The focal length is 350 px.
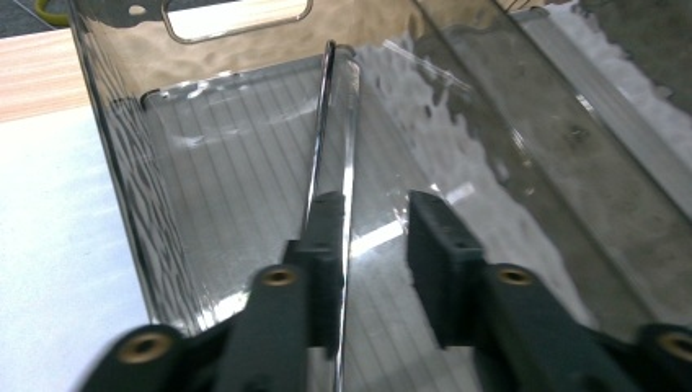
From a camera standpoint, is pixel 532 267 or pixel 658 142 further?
pixel 658 142

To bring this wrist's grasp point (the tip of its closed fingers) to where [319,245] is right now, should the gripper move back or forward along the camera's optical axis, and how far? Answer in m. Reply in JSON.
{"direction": "back", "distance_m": 0.032}

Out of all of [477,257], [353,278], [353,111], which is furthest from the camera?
[353,111]

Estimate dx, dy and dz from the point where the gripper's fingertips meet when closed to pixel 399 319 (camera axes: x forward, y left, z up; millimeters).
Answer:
(70, -18, -57)

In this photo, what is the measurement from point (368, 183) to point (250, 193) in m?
0.069

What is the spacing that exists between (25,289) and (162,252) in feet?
0.287

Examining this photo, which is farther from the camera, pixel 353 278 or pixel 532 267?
pixel 353 278

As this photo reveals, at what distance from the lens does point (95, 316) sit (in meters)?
0.165

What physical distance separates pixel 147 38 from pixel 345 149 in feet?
0.418

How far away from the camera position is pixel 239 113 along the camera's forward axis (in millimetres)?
225

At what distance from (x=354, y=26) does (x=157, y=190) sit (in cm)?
16.7

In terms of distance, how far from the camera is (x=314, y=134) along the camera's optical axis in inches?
8.86

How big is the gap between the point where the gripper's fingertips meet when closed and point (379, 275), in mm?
88

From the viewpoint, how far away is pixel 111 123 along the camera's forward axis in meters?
0.137

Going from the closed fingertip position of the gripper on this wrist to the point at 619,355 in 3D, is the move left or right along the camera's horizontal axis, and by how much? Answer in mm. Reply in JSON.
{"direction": "right", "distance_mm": 38}

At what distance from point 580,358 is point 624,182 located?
148 mm

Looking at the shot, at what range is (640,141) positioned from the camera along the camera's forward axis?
0.266m

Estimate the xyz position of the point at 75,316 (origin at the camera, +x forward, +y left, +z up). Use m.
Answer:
(0.164, 0.126, -0.056)

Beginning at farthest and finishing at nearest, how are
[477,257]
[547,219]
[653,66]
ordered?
[653,66]
[547,219]
[477,257]

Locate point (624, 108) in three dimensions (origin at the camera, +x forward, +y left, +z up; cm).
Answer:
(27.9, -22.3, 6.9)

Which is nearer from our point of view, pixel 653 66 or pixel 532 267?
pixel 532 267

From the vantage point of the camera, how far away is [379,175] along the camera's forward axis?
219mm

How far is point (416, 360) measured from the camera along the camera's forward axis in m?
0.176

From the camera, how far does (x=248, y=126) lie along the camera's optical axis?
0.725 ft

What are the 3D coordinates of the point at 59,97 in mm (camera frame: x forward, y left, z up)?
(237, 193, 67)

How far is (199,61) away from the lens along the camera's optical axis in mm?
222

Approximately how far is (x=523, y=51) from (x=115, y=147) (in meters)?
0.196
